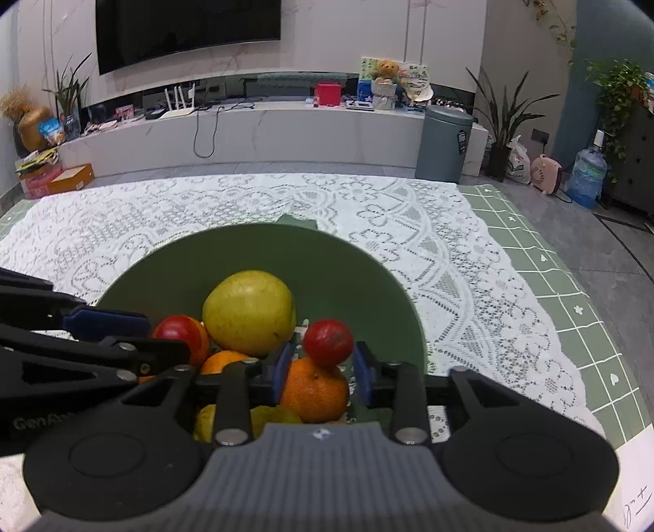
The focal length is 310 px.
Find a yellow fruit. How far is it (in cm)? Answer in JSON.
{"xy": [248, 313], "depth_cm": 19.5}
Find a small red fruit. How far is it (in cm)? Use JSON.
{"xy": [328, 342], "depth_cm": 14.2}
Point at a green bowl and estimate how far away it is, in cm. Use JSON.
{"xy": [332, 279], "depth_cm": 22.1}
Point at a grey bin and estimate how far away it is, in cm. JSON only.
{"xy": [446, 128], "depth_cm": 124.3}
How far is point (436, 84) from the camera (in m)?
1.501
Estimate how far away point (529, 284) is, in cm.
30.3
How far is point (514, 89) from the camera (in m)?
1.425
